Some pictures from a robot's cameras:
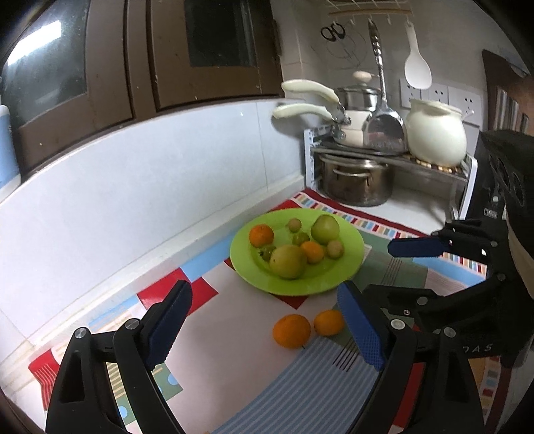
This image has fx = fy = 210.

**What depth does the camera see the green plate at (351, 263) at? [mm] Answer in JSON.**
{"estimate_mm": 278}

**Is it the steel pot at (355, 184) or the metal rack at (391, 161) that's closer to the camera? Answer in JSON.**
{"estimate": "metal rack"}

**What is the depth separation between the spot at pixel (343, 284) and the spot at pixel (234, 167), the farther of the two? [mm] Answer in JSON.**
{"estimate_mm": 263}

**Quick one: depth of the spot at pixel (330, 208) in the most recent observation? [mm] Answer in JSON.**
{"estimate_mm": 448}

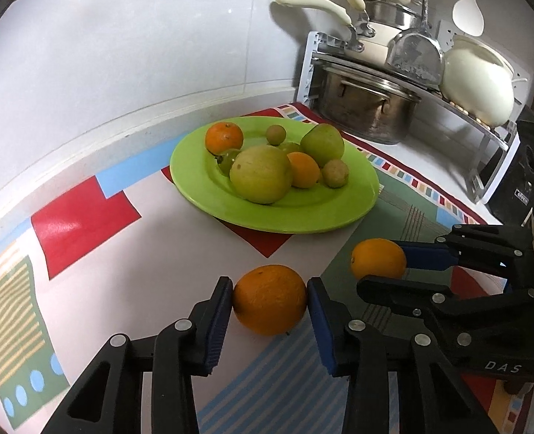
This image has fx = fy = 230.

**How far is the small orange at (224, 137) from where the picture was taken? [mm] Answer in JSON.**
{"estimate_mm": 224}

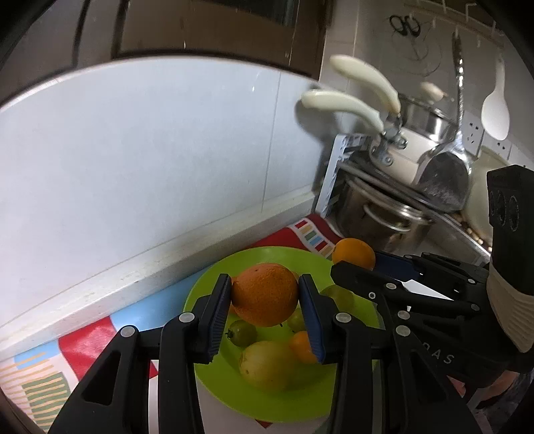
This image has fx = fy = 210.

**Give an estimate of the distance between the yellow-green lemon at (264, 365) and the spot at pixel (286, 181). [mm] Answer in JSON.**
{"estimate_mm": 259}

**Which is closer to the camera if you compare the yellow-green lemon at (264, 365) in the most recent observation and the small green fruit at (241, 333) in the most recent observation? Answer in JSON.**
{"estimate": "yellow-green lemon"}

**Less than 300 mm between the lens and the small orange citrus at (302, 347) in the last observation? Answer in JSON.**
{"estimate": true}

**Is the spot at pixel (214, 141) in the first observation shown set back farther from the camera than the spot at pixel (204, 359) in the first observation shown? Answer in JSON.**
{"estimate": true}

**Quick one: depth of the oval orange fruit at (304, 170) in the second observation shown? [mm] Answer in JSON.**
{"estimate_mm": 199}

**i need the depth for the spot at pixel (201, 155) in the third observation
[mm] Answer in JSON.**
{"estimate_mm": 188}

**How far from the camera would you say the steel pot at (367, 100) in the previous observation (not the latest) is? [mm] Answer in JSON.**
{"estimate_mm": 304}

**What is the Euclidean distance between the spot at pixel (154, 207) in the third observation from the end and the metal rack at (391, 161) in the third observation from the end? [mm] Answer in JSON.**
{"estimate_mm": 440}

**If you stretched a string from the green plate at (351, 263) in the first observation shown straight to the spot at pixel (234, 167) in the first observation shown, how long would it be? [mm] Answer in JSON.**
{"estimate_mm": 262}

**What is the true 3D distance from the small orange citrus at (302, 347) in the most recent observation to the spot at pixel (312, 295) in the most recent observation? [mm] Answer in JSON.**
{"estimate_mm": 104}

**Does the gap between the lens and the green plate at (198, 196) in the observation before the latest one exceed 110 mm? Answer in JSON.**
{"estimate": true}

